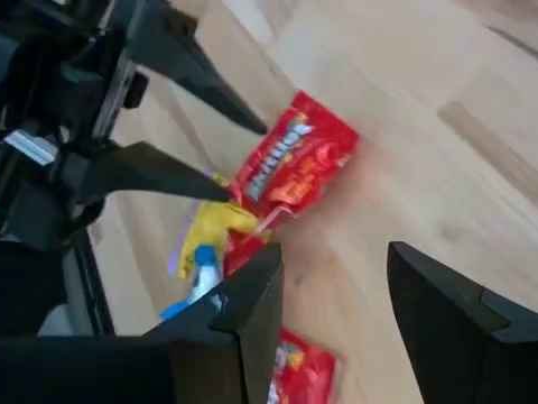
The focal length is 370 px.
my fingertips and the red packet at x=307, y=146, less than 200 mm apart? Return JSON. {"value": true}
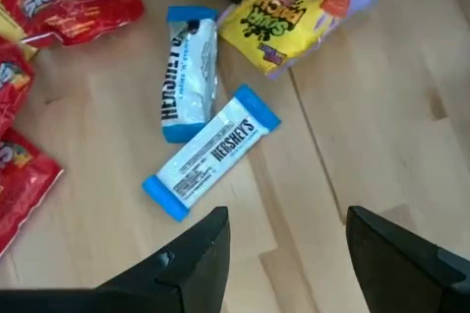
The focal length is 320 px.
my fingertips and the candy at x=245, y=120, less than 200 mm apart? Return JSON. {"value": true}
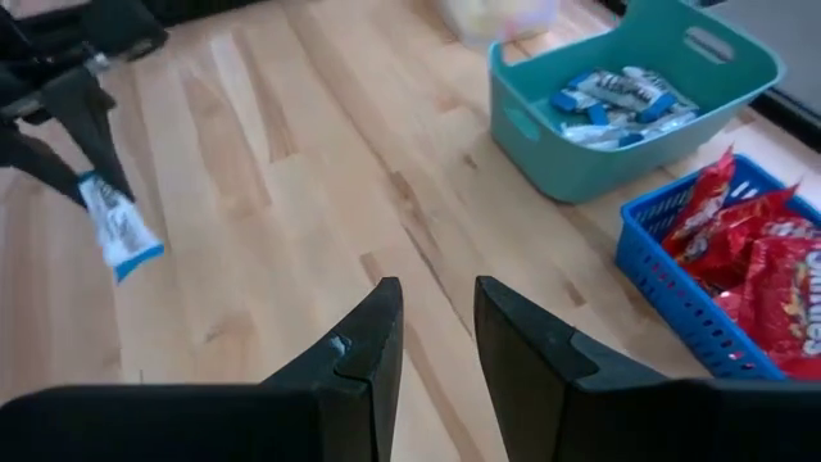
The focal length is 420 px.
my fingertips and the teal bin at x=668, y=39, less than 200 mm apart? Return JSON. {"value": false}
